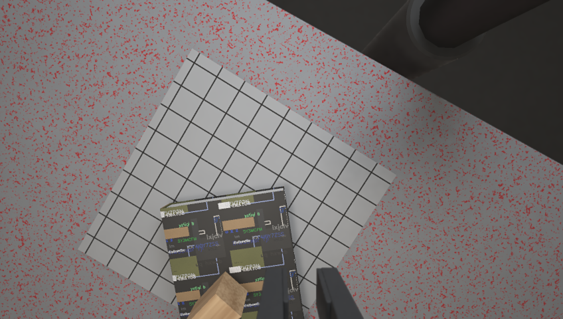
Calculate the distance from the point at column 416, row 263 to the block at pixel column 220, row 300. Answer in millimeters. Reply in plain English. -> Taking depth into account, the point at column 416, row 263 and the block at pixel column 220, row 300 are 237mm apart.
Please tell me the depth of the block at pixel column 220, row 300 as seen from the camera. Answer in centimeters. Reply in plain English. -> From the viewpoint of this photo, the block at pixel column 220, row 300 is 27.3cm away.
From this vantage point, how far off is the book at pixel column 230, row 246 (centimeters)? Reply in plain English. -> The book at pixel column 230, row 246 is at a depth of 31.8cm.
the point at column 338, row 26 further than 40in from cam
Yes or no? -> Yes.
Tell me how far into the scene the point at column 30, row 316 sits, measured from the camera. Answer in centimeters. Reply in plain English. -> Relative to the camera, the point at column 30, row 316 sits at a depth of 35.9cm.
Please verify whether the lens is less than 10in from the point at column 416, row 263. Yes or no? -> No.
